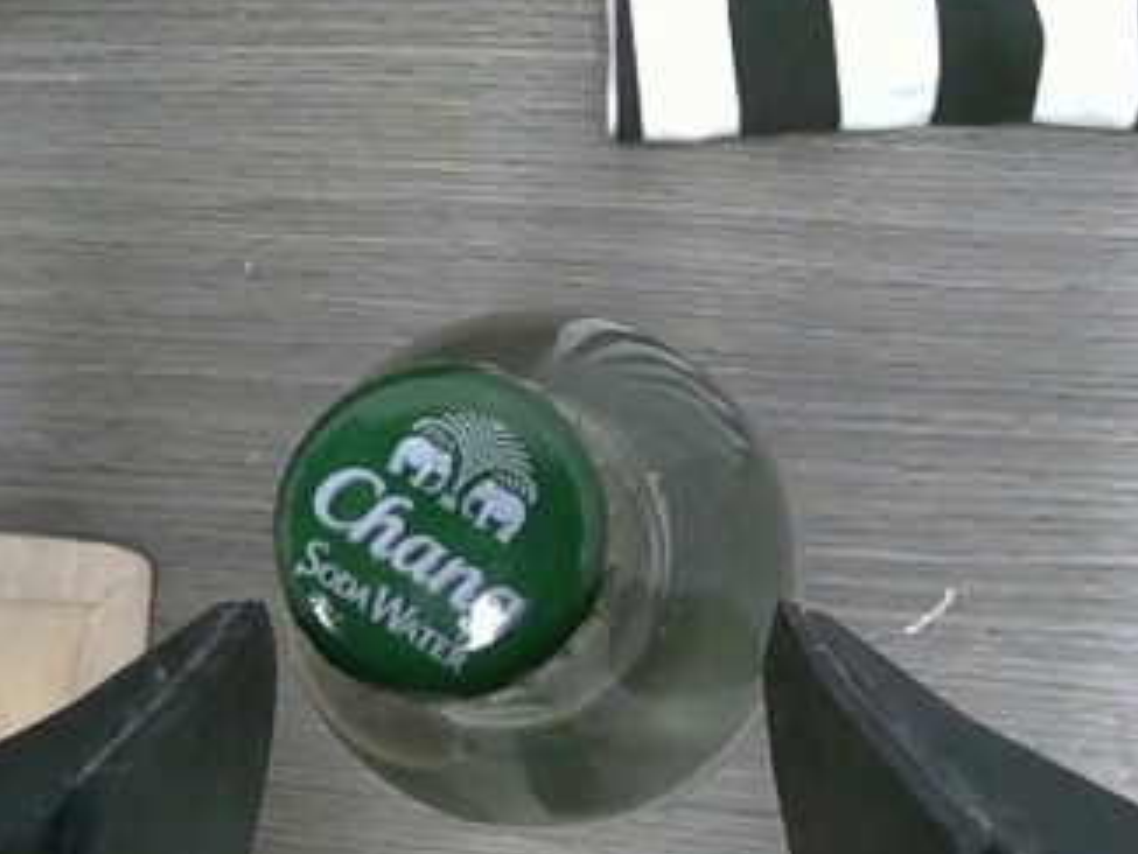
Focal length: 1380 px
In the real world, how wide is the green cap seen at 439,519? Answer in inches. 1.2 in
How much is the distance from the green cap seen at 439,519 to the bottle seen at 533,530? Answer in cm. 0.8 cm
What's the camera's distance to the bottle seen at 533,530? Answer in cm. 12.0 cm
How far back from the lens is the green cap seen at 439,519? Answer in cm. 11.9 cm
